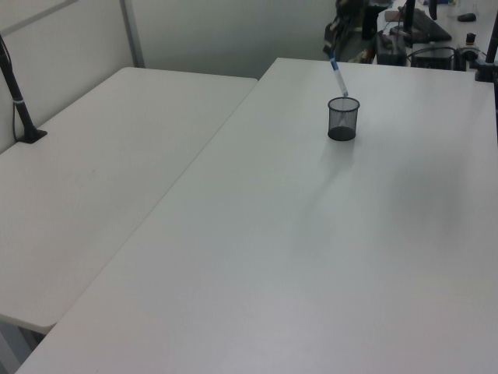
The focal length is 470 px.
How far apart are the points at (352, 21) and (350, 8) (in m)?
0.066
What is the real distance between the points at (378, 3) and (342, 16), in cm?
16.6
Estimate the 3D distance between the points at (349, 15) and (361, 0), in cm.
4.3
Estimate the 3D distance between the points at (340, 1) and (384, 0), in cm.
18.7
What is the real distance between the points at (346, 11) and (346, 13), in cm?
0.6
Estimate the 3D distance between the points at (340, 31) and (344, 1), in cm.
8.4
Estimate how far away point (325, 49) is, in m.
1.272
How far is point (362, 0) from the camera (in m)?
1.156
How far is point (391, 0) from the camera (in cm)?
98.9
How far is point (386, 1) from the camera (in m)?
0.998
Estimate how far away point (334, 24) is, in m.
1.185
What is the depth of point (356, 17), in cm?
117.4
